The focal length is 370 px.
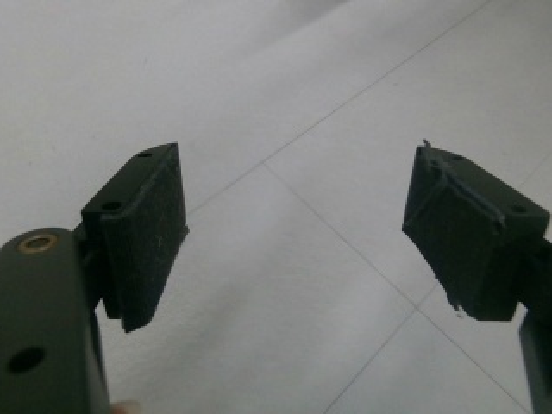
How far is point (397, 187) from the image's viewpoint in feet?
0.58

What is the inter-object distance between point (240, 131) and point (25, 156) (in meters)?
0.10

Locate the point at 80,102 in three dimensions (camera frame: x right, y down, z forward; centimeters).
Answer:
(-10.0, -5.3, 18.8)

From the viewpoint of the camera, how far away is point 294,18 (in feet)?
0.77

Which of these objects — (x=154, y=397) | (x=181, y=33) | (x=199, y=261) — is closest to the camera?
(x=154, y=397)

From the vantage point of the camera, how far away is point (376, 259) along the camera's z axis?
157mm

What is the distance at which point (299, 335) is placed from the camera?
14.0cm

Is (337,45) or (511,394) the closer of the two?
(511,394)

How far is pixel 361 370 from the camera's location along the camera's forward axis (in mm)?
136

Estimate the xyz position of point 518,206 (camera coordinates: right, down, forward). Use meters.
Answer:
(0.050, 0.000, 0.078)

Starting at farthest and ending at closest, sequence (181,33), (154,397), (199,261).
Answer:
(181,33), (199,261), (154,397)

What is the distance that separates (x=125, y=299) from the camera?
0.267ft

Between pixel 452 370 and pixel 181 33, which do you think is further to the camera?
pixel 181 33

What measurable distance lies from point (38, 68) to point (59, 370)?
20.2 centimetres

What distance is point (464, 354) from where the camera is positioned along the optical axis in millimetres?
141

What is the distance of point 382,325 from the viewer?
14.4 centimetres

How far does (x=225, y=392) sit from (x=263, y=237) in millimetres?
61

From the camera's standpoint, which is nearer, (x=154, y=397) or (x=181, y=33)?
(x=154, y=397)

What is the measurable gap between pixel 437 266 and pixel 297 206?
79 mm

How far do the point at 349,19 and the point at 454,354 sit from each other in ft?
0.66

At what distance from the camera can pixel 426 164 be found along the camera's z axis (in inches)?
3.87

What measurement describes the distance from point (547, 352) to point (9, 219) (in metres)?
0.18

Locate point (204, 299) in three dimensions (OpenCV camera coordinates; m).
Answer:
(-0.028, 0.036, 0.144)
